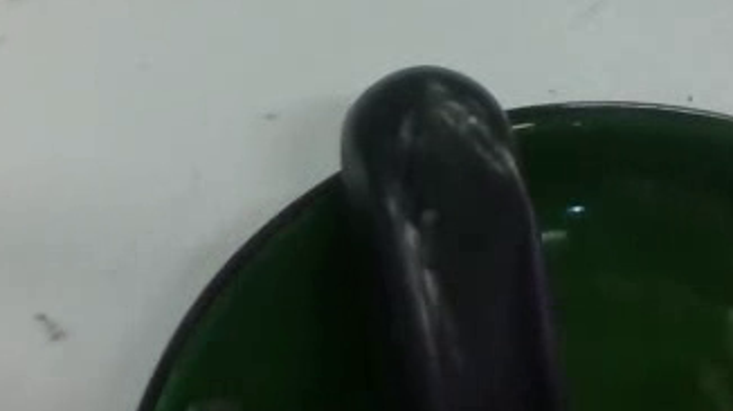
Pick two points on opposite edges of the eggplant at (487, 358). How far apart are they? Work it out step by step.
Physical size ~ 3.1 cm
Endpoints: (412, 380), (551, 341)
Size in pixels = sqrt((551 - 412)**2 + (380 - 341)**2) = 144 px
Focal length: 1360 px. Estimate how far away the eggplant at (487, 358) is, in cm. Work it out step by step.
Distance = focal length * physical size / size in pixels = 1360 * 3.1 / 144 = 29.3 cm
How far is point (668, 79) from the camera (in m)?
0.39
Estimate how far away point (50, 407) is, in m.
0.34
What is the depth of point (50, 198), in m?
0.38
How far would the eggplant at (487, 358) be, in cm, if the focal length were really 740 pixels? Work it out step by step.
Distance = focal length * physical size / size in pixels = 740 * 3.1 / 144 = 15.9 cm
